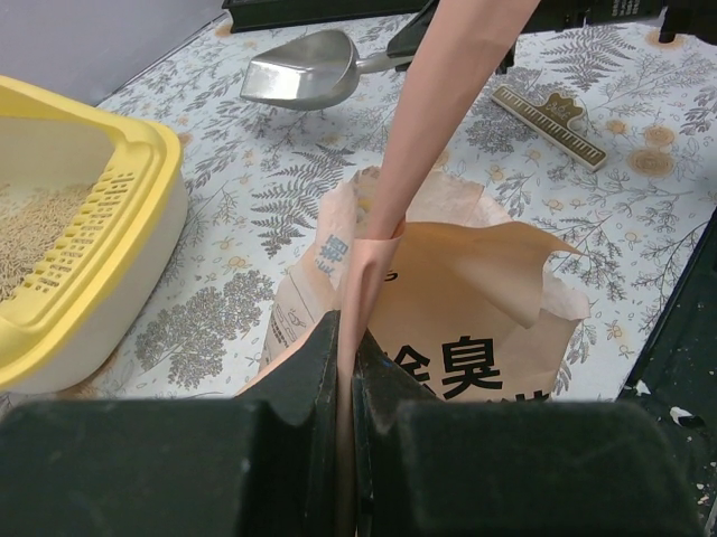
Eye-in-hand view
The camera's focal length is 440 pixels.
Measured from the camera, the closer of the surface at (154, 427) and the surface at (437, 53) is the surface at (154, 427).
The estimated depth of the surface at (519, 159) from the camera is 44.1 centimeters.
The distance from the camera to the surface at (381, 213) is 9.5 centimeters.
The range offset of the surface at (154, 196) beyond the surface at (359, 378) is 26.6 centimeters.
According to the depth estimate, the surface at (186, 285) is 41.1 centimeters from the camera.
